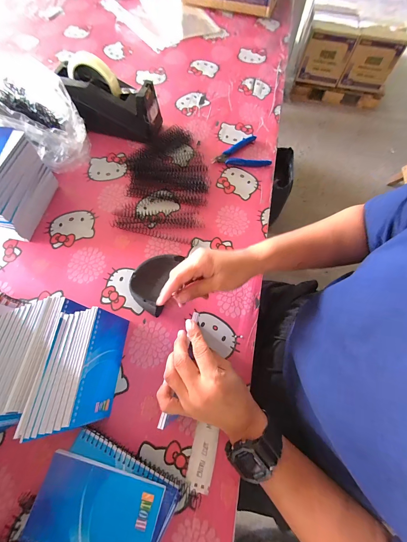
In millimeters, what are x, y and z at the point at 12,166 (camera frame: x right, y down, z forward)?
(-298, -161, 368)

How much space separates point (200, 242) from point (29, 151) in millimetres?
321

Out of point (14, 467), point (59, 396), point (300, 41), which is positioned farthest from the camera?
point (300, 41)

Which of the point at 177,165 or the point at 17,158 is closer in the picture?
the point at 17,158

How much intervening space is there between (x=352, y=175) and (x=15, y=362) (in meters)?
2.031

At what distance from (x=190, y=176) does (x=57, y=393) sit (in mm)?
418

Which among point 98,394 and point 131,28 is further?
point 131,28

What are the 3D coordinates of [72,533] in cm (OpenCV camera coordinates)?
(-13.8, 27.6, 24.0)

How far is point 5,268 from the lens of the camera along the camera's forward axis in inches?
15.67

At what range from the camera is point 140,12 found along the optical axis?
2.460 ft

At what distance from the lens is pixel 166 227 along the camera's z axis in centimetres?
43.4

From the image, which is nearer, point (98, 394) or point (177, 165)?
point (98, 394)

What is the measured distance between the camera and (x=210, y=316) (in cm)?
38.0

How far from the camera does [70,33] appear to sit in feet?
2.290

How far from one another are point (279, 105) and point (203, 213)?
38.2 cm

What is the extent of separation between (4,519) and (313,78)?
8.102 ft

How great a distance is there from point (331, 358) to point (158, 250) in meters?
0.305

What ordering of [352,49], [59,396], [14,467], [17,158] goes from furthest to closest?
[352,49] > [17,158] > [14,467] > [59,396]

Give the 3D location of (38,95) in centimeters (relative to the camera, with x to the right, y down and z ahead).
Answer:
(-32.8, -34.5, 47.1)

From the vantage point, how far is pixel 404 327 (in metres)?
0.192

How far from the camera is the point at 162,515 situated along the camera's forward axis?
9.98 inches

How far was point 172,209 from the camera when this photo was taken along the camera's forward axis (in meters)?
0.450

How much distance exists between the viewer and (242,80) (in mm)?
629
